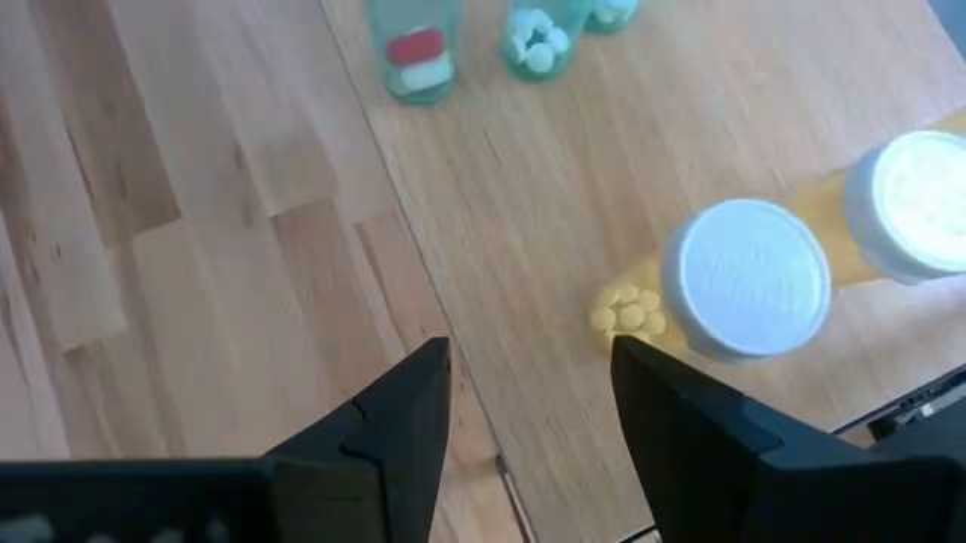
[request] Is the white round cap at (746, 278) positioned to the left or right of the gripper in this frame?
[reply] right
